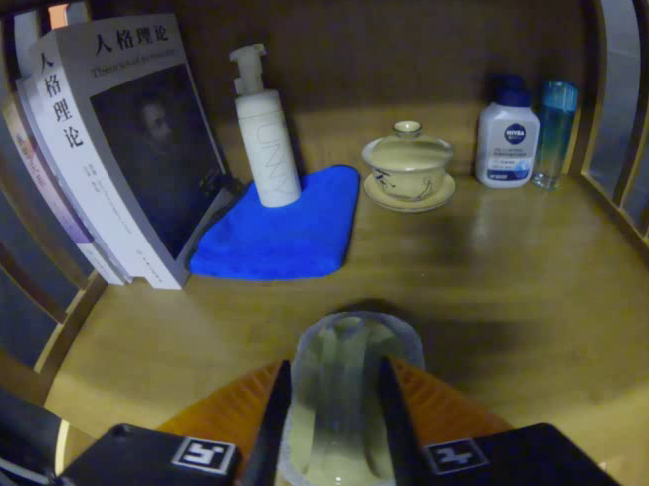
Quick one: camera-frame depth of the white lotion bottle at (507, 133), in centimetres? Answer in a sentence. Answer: The white lotion bottle at (507, 133) has a depth from the camera of 24.8 centimetres.
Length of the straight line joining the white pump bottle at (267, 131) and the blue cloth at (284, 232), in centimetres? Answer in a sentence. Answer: A straight line from the white pump bottle at (267, 131) to the blue cloth at (284, 232) would be 10.7 centimetres long.
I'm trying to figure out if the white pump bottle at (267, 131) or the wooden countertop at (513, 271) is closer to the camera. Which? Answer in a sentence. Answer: Between the white pump bottle at (267, 131) and the wooden countertop at (513, 271), the lens is nearest to the wooden countertop.
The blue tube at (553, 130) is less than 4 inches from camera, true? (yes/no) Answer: no
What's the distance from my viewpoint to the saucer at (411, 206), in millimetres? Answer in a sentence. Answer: The saucer at (411, 206) sits 275 millimetres from the camera.
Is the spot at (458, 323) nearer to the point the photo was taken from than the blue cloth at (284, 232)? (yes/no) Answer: yes
